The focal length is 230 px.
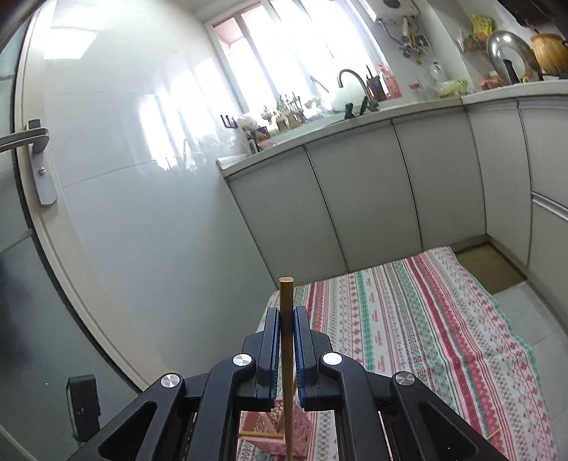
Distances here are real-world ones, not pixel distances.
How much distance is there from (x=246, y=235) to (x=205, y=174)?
1.185 feet

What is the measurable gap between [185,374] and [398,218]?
41.47 inches

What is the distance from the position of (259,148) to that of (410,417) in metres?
1.55

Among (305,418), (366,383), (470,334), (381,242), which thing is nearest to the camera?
(366,383)

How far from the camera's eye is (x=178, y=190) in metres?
0.76

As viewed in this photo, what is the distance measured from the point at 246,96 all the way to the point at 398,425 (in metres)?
1.92

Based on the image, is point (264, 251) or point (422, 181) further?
point (264, 251)

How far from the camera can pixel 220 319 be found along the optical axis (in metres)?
0.77

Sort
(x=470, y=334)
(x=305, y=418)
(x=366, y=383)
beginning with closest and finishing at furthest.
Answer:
1. (x=366, y=383)
2. (x=305, y=418)
3. (x=470, y=334)

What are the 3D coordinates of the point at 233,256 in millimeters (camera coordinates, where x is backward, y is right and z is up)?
(-980, -216, -111)

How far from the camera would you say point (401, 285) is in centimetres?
55.0

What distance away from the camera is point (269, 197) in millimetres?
1101

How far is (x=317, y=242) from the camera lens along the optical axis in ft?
3.71

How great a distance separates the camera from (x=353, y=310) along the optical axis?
545 mm

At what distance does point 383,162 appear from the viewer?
0.93 meters

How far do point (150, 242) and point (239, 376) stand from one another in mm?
634

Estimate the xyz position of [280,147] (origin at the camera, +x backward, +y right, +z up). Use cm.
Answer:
(-99.0, -1.8, 36.9)

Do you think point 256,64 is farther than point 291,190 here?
Yes

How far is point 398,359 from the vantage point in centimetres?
35.6

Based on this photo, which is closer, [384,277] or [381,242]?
[384,277]

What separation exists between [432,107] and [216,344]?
1.28 metres

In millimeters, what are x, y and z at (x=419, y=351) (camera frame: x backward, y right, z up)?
(-350, 261, -224)

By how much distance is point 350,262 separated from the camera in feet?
3.72
